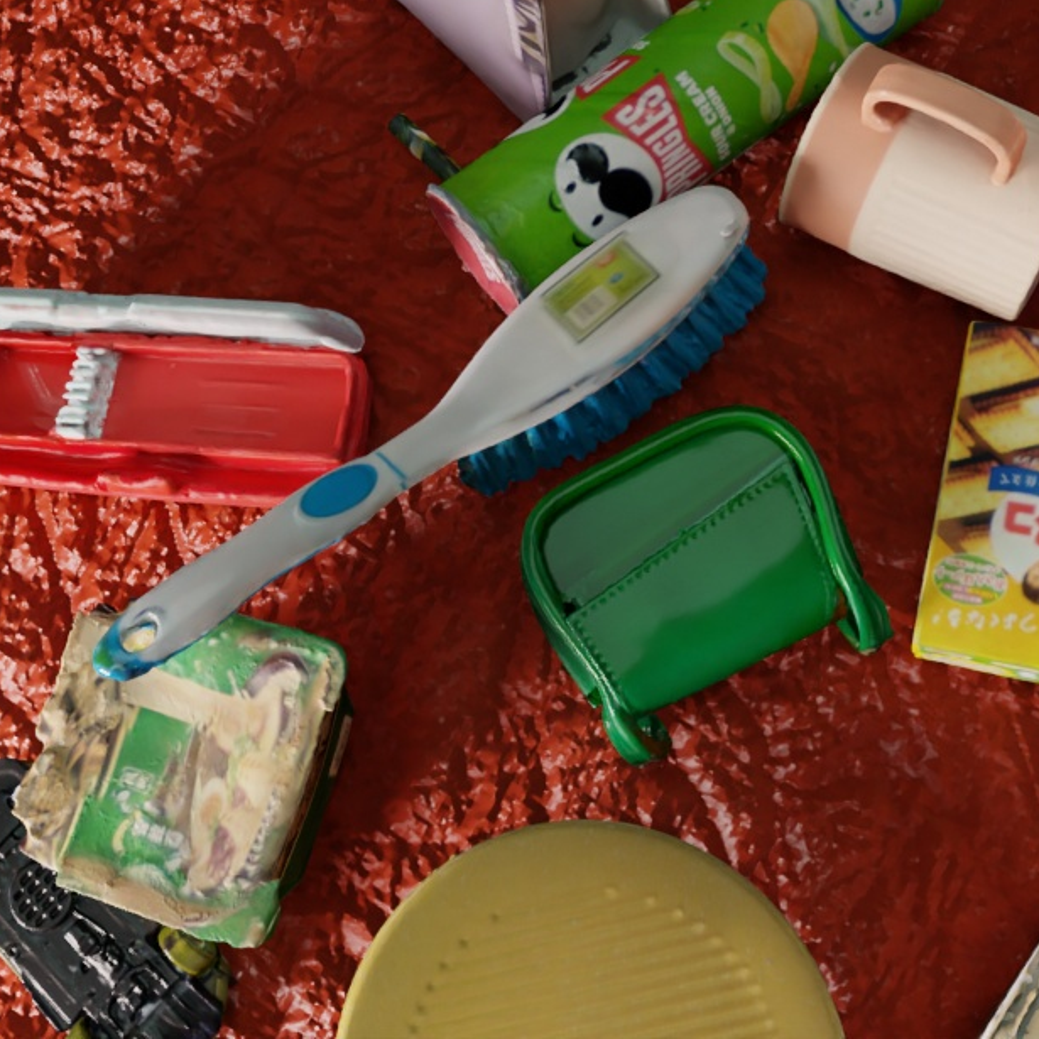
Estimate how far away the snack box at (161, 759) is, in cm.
63.5
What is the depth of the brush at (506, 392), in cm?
61.9
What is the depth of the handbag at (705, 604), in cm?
63.4
